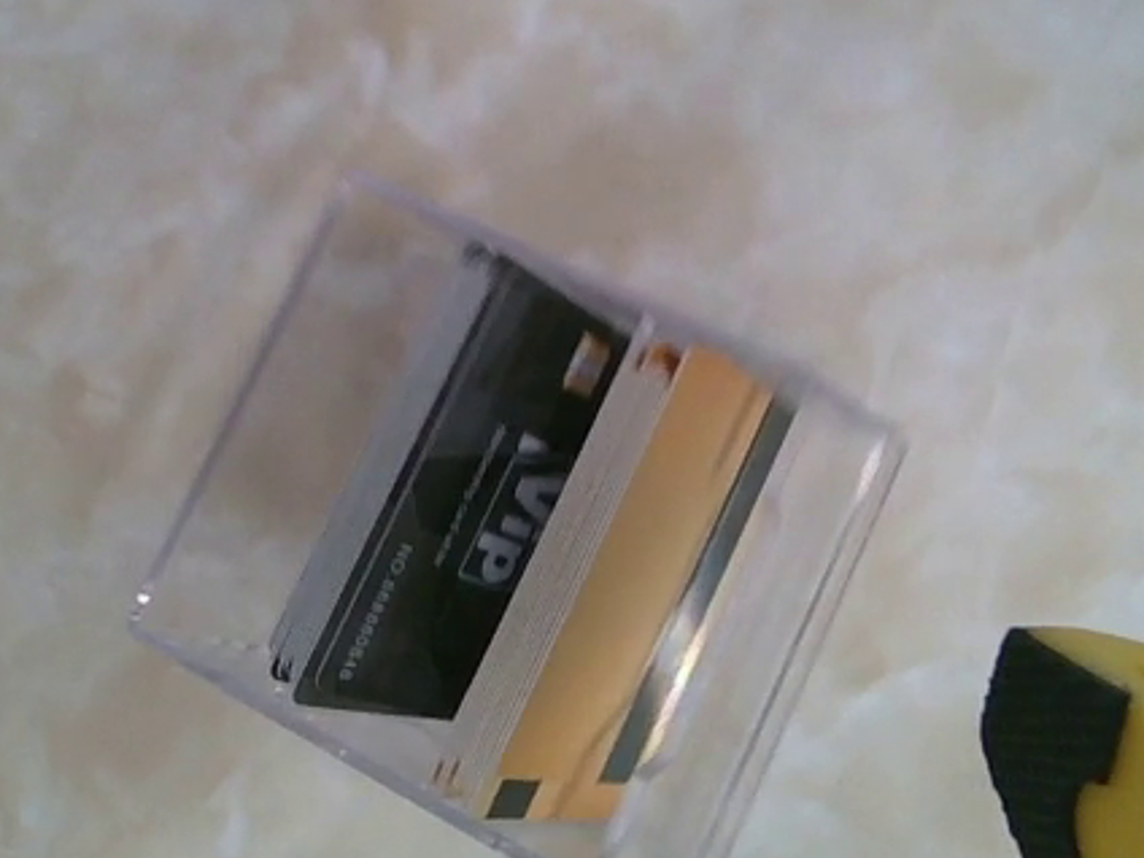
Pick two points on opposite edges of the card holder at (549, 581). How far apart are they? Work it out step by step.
Real size ≈ 15.5 cm
Edges: (231, 407), (799, 682)
Size in pixels = √((799 − 231)² + (682 − 407)²) = 631 px
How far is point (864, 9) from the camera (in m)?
0.26
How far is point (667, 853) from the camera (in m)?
0.22
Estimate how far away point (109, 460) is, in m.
0.29
